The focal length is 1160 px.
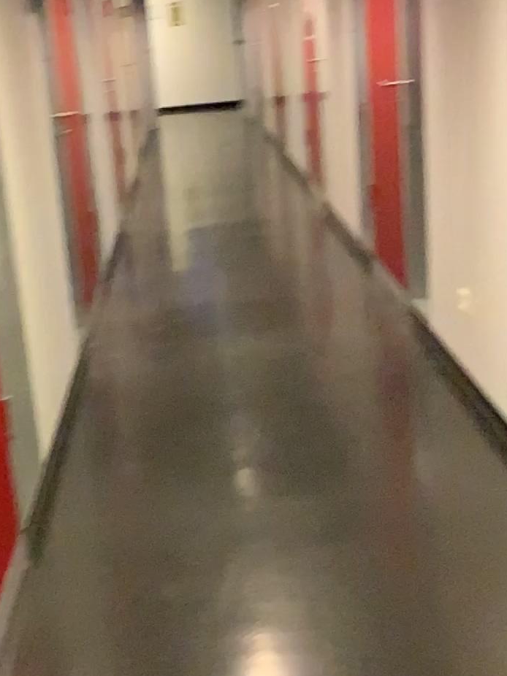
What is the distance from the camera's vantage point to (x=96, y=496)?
3.60m

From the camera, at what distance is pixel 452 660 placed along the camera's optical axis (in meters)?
2.59

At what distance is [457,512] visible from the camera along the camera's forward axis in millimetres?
3321

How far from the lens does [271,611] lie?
285 cm

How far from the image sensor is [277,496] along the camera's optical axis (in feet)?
11.6

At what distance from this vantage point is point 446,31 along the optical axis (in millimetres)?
4296

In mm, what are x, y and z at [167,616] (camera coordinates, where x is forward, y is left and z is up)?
(2848, 212, -686)

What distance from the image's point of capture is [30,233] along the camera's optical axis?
3.87 m

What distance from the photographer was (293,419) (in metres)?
4.13

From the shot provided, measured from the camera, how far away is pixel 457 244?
4.38 metres
